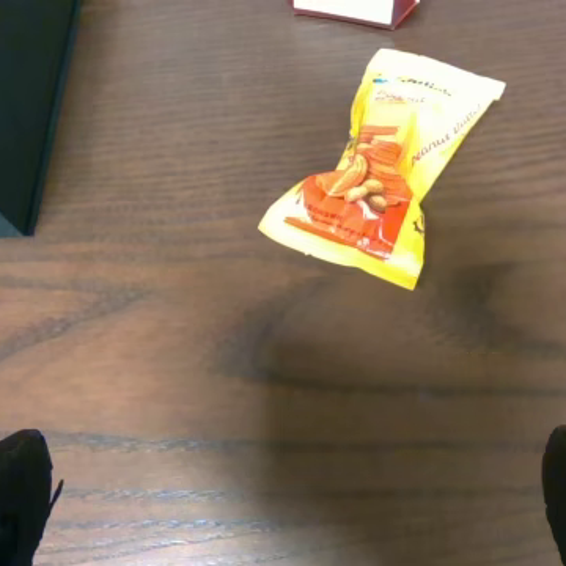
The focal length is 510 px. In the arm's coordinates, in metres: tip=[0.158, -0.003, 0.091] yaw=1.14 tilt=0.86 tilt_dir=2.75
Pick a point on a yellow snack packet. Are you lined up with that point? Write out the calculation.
Yellow snack packet: pixel (348, 214)
Where the gripper would land if it went straight down: (303, 489)
Offset right in the image ≈ 0.018 m
Offset up in the image ≈ 0.097 m
Image right, in the arm's axes = (cos(yaw), sin(yaw)) = (cos(1.14), sin(1.14)) = (0.418, 0.909)
Image up, in the arm's axes = (-sin(yaw), cos(yaw)) = (-0.909, 0.418)
Move = offset right * image right + offset up * image up = 0.018 * (0.418, 0.909) + 0.097 * (-0.909, 0.418) = (-0.081, 0.057) m
Target = tip + move = (0.158, -0.003) + (-0.081, 0.057) = (0.077, 0.054) m
Length of the move = sqrt((-0.081)^2 + 0.057^2) = 0.099 m
Lined up (within 0.02 m)? 0.099 >= 0.02, so no
